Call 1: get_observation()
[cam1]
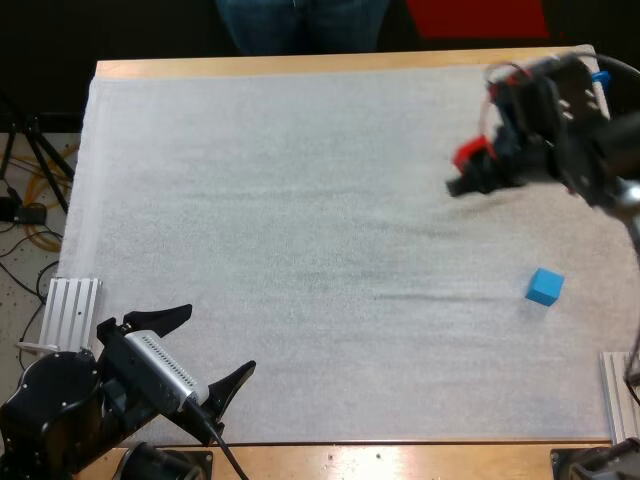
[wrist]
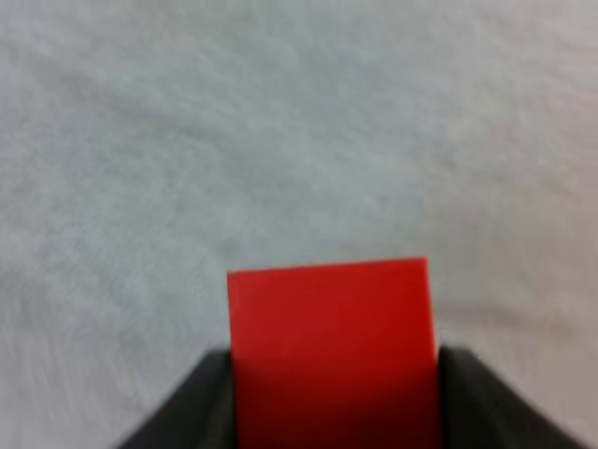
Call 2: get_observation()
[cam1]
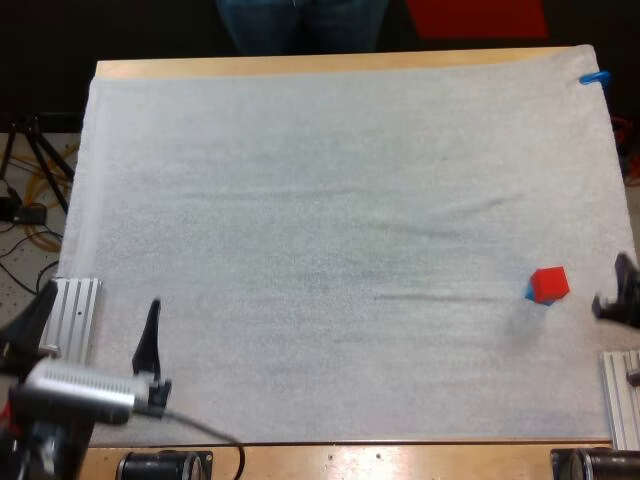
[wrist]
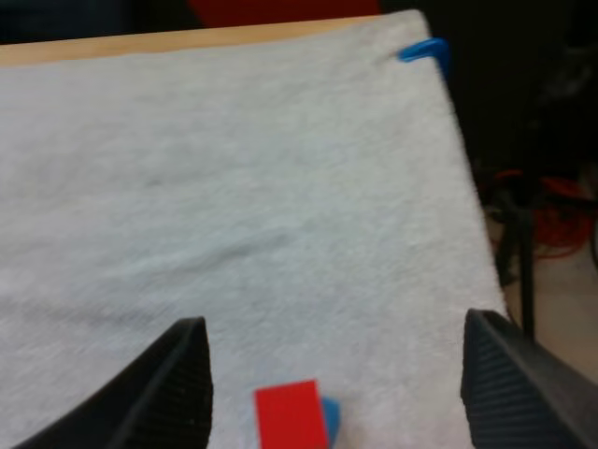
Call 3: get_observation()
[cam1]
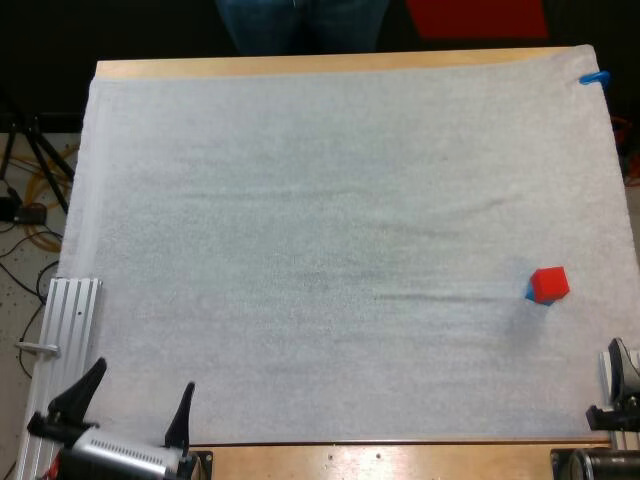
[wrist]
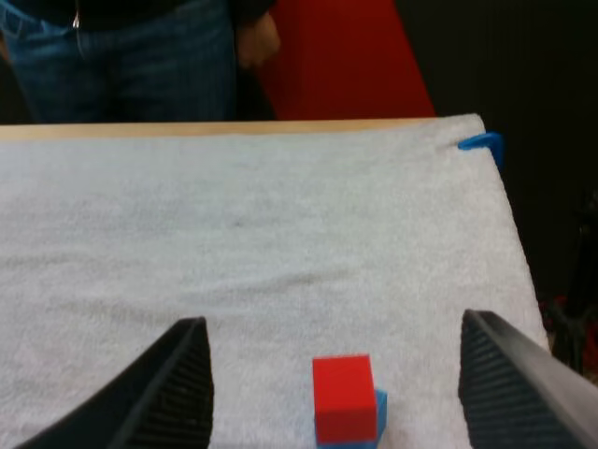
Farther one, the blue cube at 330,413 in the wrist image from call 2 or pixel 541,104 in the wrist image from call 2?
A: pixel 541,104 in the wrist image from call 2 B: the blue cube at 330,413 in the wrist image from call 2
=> A
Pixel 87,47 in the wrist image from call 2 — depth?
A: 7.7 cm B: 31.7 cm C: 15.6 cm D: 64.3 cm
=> D
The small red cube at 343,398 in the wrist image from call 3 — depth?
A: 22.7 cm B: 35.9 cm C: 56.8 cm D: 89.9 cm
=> B
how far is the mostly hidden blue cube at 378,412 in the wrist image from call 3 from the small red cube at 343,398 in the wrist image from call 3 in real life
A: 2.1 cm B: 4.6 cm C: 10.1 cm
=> B
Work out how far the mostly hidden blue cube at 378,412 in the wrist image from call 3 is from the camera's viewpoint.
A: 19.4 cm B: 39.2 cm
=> B
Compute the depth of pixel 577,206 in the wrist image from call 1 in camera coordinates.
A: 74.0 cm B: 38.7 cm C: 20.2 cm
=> B
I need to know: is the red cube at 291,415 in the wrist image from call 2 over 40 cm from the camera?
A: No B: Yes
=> A
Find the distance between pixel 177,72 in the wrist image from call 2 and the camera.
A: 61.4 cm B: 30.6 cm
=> A
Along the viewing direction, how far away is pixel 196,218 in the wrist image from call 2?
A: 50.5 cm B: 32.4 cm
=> A
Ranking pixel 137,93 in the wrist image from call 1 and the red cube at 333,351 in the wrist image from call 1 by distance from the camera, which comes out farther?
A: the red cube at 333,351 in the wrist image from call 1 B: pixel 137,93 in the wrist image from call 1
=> B
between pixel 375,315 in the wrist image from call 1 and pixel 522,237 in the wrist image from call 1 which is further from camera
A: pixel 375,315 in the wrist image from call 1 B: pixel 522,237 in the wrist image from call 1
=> B
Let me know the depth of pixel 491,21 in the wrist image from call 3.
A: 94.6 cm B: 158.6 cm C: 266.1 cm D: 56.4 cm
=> A
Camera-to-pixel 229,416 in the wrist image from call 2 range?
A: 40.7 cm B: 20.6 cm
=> A
